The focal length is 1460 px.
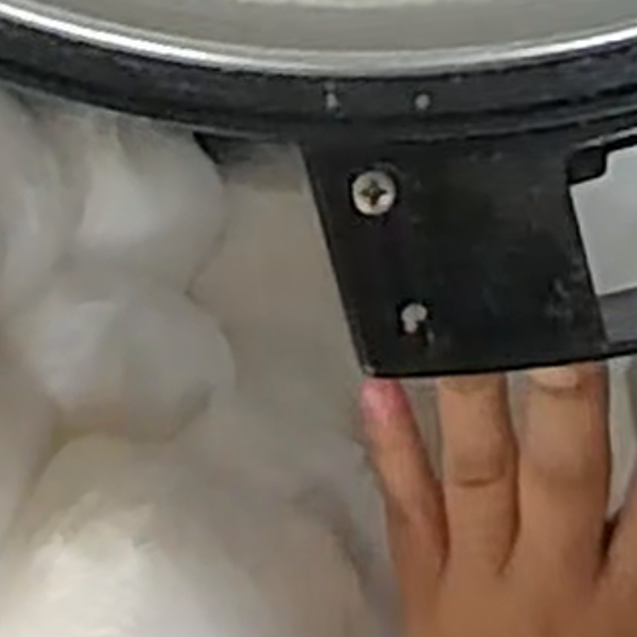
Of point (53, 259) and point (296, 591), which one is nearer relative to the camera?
point (296, 591)

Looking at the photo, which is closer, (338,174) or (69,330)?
(338,174)

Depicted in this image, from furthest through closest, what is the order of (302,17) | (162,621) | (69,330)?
(69,330) → (162,621) → (302,17)

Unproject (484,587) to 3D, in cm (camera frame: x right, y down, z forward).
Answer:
(3.7, 6.0, 33.6)

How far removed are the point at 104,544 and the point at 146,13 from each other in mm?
132

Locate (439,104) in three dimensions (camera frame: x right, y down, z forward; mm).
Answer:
(20, -36, 248)

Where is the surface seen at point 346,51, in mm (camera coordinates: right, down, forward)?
(5, -44, 241)

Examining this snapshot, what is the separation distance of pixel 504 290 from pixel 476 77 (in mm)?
37

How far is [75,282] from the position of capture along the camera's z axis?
390 millimetres

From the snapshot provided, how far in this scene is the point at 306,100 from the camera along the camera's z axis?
0.248 m

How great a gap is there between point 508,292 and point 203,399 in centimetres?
16.2

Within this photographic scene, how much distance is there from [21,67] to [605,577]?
0.169 m

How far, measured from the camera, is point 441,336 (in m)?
0.255

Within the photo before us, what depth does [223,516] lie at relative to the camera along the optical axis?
332mm

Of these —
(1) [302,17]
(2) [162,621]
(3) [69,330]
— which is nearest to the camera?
(1) [302,17]

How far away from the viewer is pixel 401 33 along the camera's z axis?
240 millimetres

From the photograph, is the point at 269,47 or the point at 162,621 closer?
the point at 269,47

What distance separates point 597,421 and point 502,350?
5.5 centimetres

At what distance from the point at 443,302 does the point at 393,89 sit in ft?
0.123

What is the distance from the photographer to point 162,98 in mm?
249

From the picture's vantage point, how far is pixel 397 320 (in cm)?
25.4

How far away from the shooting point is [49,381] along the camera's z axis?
1.217 ft

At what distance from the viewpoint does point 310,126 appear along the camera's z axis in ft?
0.821
